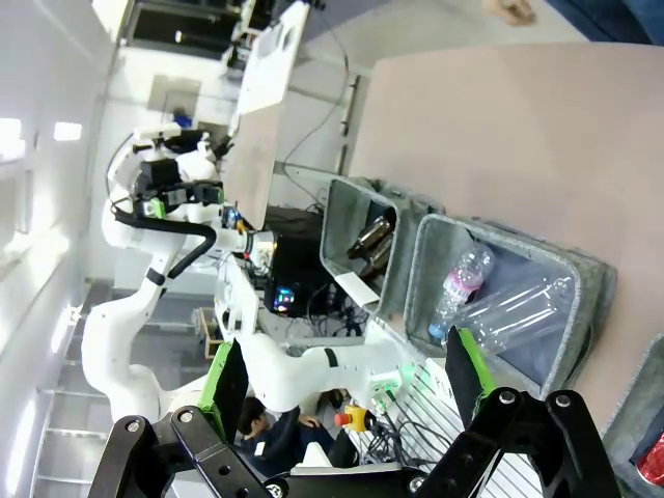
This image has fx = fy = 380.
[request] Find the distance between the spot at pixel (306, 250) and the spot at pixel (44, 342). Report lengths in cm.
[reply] About 336 cm.
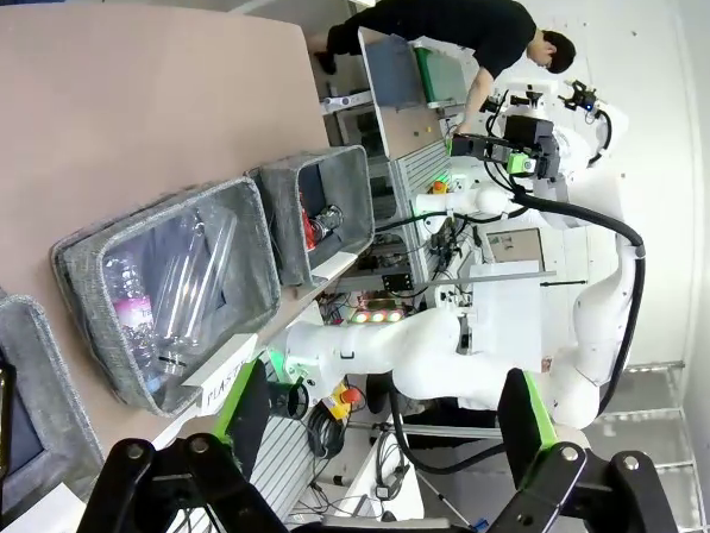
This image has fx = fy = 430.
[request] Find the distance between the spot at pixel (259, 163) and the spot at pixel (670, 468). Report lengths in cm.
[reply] About 335 cm.
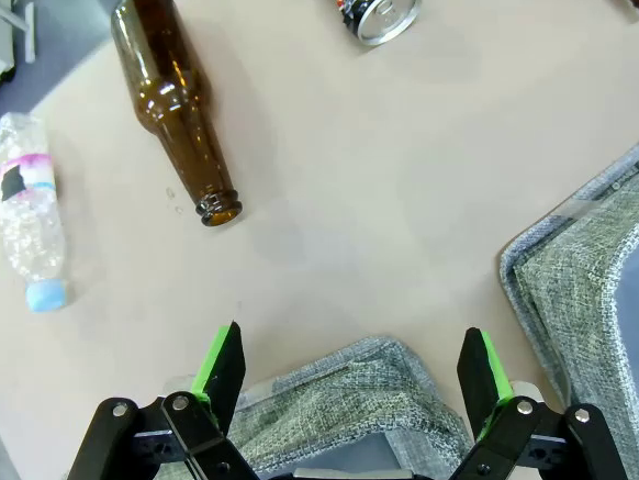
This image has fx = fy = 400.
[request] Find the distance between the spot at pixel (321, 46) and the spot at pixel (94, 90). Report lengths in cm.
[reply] About 20 cm.
